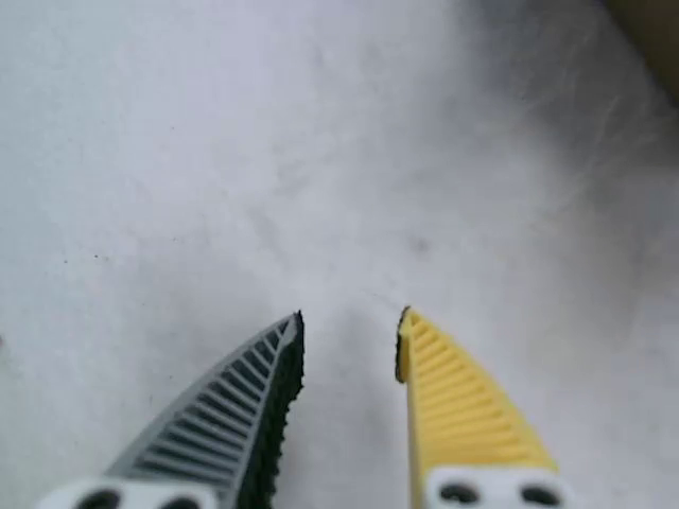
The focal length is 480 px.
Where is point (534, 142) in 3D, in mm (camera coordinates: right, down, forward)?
(71, -42, 177)

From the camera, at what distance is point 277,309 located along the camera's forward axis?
0.661 feet

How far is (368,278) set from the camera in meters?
0.189

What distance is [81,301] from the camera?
24.0 cm

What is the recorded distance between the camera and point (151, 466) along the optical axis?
81 mm

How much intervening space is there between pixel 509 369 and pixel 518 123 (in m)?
0.090

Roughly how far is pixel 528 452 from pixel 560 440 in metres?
0.078

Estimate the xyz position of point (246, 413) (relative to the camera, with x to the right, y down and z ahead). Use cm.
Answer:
(-1.9, 3.1, 9.5)

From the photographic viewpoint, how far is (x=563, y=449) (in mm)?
153

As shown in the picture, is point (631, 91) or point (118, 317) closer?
point (631, 91)

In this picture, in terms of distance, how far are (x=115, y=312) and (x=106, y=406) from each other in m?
0.044

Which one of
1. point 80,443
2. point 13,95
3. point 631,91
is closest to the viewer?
point 631,91

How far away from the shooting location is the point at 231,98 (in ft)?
0.767

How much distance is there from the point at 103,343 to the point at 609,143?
231 millimetres

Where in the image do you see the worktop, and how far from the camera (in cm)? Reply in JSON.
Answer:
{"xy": [213, 159], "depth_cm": 23.0}

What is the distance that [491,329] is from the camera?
0.169 metres

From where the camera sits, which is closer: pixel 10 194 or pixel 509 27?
pixel 509 27

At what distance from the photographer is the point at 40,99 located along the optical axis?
28.9cm
